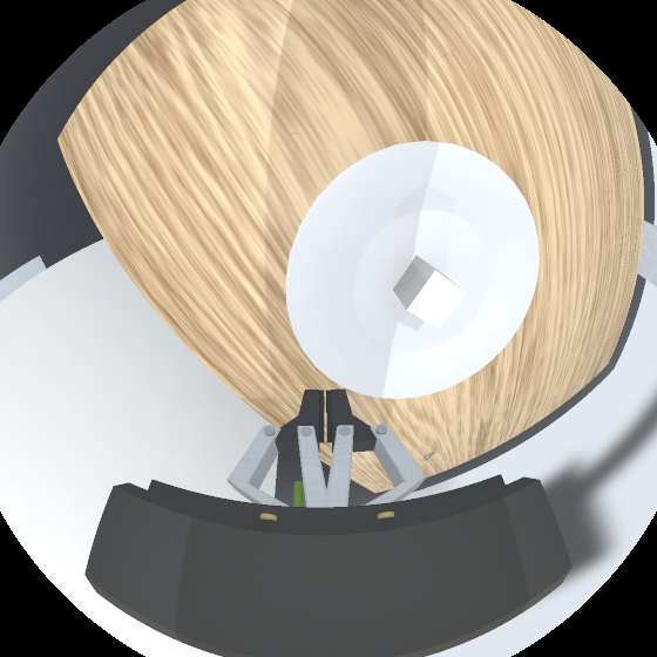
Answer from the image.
### Tell me how far it is between the block at (427, 292) and the plate at (378, 246). Answer in cm. Roughly is fine. Say it as you would aloud.
Four centimetres.

### Which would the camera see as farther away: pixel (251, 238) or pixel (89, 399)?
Pixel (89, 399).

### camera to the plate at (378, 246) distance pls
Answer in cm. Roughly is fine. Say it as you would aloud.
Fourteen centimetres.

### Please tell me whether the block at (427, 292) or pixel (190, 299) is farther from the camera.
Pixel (190, 299).

### Kindly provide the distance between pixel (273, 353) and pixel (163, 414). Answer in cm. Roughly is fine. Say it as you would aloud.
Thirty-nine centimetres.

### Pixel (251, 238) and pixel (89, 399): distance (cm)? Roughly is fine. Say it as you would aloud.
Forty-two centimetres.

### Between pixel (315, 295) and pixel (445, 292), how far is it (cm)? Roughly is fine. Say it as you would aloud.
Eight centimetres.

### Depth reading at pixel (315, 295) (cm)? Roughly is fine. Say it as you would aloud.
Fifteen centimetres.

